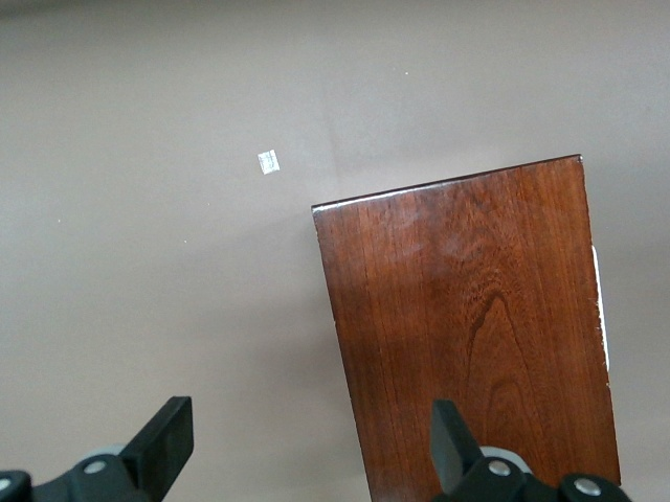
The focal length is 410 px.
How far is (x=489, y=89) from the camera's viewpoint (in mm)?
566

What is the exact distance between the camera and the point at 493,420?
0.40 m

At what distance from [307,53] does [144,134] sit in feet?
0.83

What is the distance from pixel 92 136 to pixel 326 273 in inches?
16.73

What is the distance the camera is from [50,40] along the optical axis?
1.806 feet

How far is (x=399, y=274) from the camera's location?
0.38m

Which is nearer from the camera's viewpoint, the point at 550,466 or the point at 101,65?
the point at 550,466

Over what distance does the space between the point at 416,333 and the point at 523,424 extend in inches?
5.77

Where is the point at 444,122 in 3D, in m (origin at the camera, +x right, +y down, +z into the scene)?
(0.150, -0.187, 0.571)

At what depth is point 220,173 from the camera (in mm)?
575

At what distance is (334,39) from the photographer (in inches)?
21.87

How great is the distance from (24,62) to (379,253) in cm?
56.5

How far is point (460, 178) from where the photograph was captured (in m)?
0.38

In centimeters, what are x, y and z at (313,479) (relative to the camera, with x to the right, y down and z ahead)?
(-3.9, 35.0, 62.9)

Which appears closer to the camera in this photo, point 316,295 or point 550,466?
point 550,466

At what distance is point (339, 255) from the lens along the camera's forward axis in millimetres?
378

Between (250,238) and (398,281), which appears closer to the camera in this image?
(398,281)

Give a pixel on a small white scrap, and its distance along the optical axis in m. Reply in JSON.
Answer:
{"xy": [269, 161], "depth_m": 0.574}
